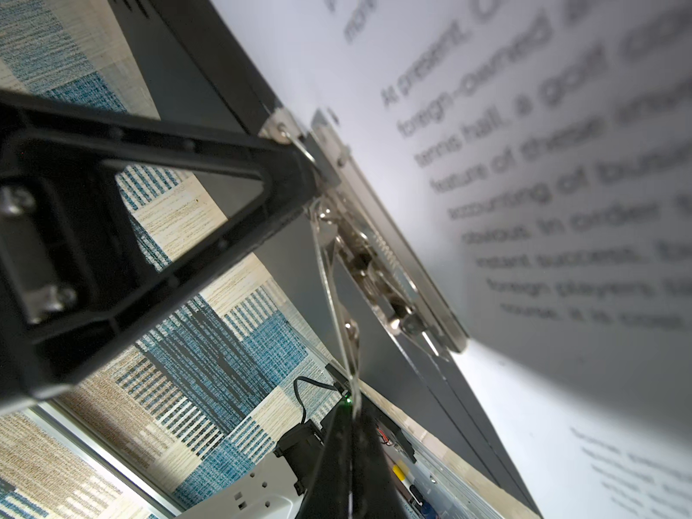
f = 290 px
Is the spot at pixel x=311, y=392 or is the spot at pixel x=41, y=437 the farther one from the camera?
the spot at pixel x=311, y=392
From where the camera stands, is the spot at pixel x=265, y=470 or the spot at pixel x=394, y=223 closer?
the spot at pixel x=394, y=223
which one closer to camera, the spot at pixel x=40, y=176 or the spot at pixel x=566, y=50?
the spot at pixel x=566, y=50
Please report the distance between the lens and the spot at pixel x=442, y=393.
153 mm
